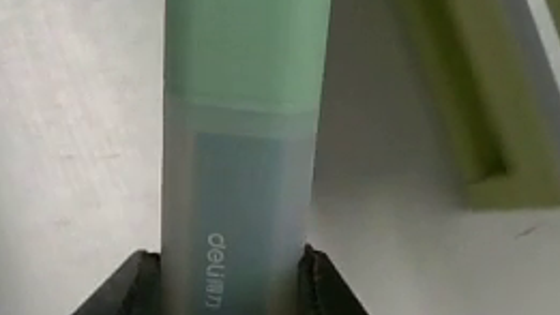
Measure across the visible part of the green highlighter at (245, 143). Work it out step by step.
Real span ≈ 2.3 cm
Opposite edges: (163, 142), (314, 145)
Span in pixels = √((314 − 163)² + (145 − 142)²) = 151 px
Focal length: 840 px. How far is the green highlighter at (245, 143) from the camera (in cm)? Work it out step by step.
Depth = focal length × real span ÷ span in pixels = 840 × 2.3 ÷ 151 = 12.8 cm
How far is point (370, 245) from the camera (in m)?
0.351
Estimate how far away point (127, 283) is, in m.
0.126
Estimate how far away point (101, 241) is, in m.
0.309
